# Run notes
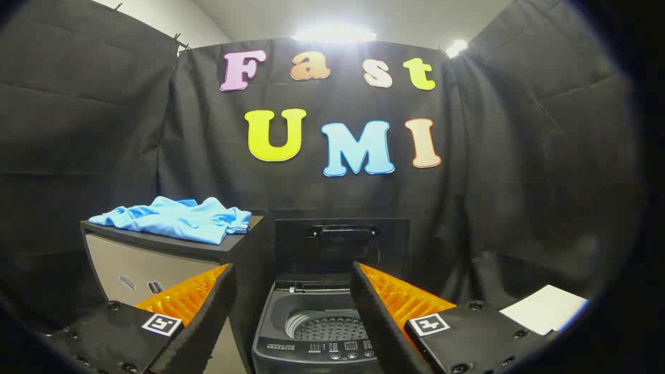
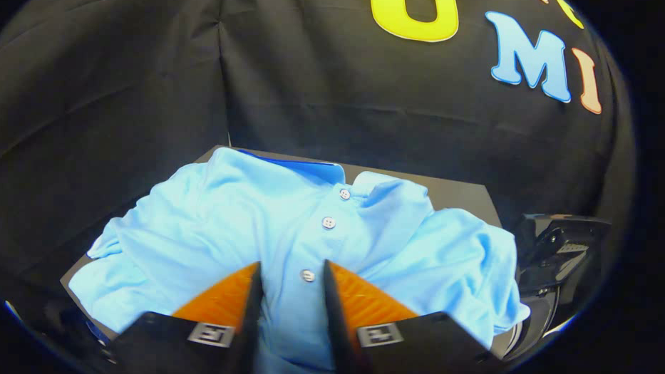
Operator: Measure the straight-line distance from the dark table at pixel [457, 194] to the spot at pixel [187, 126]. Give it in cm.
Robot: Around 69.7 centimeters.
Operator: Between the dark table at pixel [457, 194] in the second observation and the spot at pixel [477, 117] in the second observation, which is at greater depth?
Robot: The spot at pixel [477, 117] in the second observation is the farther one.
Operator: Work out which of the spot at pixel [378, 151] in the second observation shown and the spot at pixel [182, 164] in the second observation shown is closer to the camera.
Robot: The spot at pixel [182, 164] in the second observation shown is in front.
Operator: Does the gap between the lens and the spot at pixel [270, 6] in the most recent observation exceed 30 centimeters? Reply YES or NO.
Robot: YES
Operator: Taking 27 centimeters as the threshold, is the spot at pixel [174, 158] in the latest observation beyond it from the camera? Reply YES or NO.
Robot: YES
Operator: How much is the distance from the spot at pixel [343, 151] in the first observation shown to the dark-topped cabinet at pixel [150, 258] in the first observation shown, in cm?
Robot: roughly 99.6 centimeters
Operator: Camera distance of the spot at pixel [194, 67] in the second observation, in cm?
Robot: Somewhere near 50.1 centimeters.
